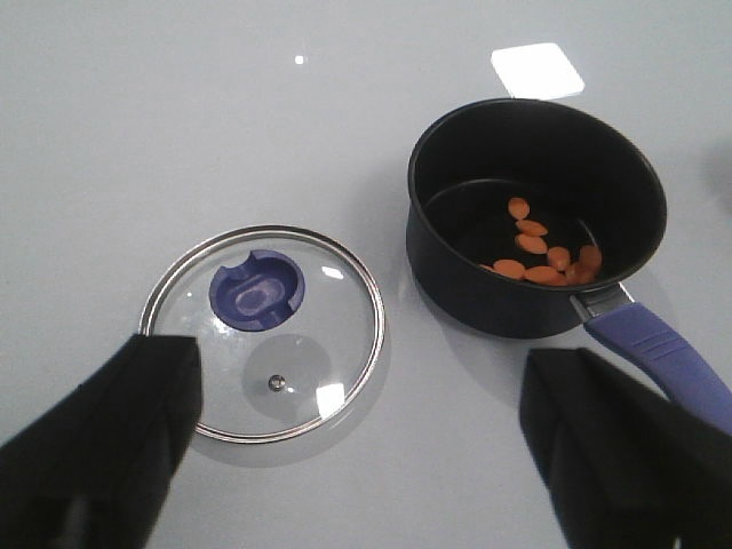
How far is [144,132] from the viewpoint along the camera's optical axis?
1.711ft

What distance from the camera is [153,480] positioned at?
0.076m

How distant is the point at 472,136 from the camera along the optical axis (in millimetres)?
451

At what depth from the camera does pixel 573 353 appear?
10.1cm

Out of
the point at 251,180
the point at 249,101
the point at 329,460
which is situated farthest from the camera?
the point at 249,101

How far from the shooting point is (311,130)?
0.530 metres

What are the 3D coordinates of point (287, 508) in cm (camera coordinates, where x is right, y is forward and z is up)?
(-4.8, 34.7, -15.7)

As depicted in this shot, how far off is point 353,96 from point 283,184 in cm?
13.2

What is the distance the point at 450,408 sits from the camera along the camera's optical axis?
383 millimetres

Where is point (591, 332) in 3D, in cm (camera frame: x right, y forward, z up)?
(13.3, 33.5, -4.8)

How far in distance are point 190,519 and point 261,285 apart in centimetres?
14.6

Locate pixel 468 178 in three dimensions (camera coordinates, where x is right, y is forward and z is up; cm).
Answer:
(8.8, 48.5, 6.3)

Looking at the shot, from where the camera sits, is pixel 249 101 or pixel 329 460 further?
pixel 249 101

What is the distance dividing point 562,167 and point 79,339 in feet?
1.269

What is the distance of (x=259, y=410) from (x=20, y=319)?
189mm

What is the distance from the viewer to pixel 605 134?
0.414 metres

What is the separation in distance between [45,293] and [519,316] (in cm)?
34.4

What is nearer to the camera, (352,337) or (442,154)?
(352,337)

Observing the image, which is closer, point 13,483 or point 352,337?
point 13,483

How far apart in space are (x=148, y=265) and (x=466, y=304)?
24.5cm

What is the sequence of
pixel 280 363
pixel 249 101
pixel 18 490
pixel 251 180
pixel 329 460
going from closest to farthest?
pixel 18 490
pixel 329 460
pixel 280 363
pixel 251 180
pixel 249 101

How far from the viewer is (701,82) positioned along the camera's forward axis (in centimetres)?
58.7

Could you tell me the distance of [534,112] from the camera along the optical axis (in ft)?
1.424
